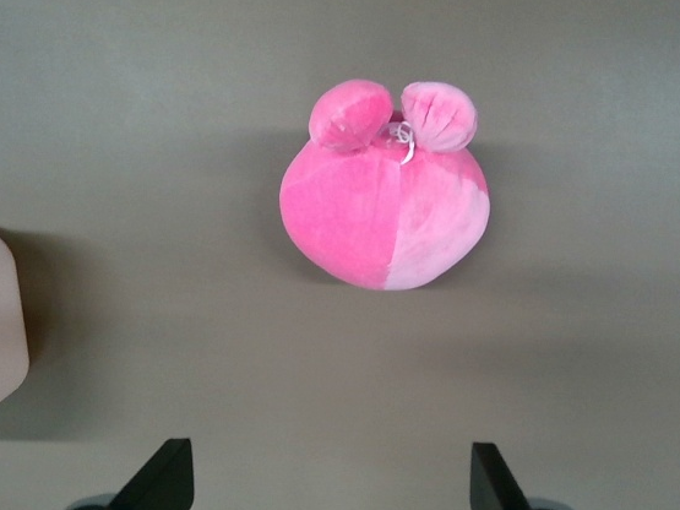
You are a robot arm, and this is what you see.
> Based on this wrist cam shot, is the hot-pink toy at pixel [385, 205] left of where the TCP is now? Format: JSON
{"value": false}
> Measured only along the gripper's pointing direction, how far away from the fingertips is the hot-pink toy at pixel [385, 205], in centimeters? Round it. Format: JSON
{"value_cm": 20}
